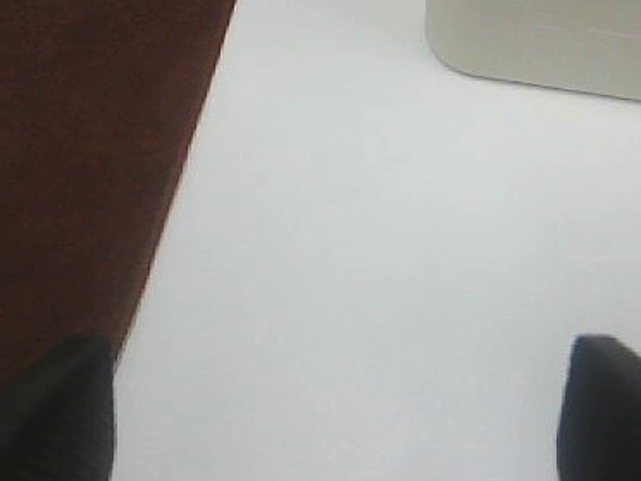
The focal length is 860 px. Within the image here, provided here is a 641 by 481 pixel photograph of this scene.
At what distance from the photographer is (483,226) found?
39.3 centimetres

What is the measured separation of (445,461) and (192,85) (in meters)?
0.214

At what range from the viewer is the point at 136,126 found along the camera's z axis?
41.2cm

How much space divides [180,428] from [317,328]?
2.68 inches

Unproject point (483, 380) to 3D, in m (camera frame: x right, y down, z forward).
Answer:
(0.067, 0.057, 0.359)

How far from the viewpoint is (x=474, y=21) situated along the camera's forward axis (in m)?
0.393

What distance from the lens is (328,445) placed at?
1.133 feet

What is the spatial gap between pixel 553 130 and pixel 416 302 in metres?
0.118

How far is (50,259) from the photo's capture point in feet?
1.239

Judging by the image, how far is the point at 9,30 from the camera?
0.437 meters

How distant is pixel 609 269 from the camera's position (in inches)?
15.14

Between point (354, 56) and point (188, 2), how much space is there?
9.3 centimetres

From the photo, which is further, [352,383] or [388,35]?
[388,35]

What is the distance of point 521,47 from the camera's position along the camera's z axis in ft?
1.320

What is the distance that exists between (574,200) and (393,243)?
0.089 m

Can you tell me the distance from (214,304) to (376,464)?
0.309 ft

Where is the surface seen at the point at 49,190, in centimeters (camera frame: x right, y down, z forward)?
(-12.3, -2.3, 39.4)

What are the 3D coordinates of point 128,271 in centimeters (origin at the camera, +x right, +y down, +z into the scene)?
(-8.3, 1.3, 37.6)

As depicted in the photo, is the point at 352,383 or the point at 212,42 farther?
the point at 212,42

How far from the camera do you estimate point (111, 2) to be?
0.449 metres
